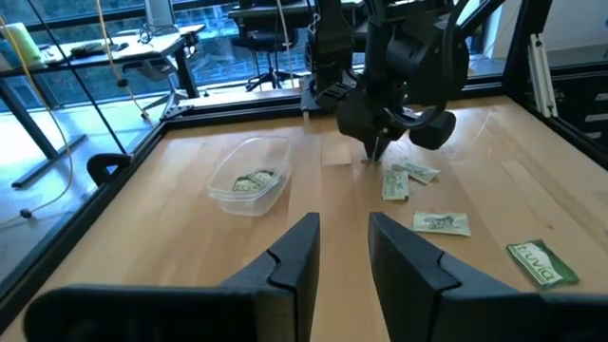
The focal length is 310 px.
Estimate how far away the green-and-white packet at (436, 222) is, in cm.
34.4
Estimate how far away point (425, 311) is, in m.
0.061
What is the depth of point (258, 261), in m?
0.070
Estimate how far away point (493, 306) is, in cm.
4.1
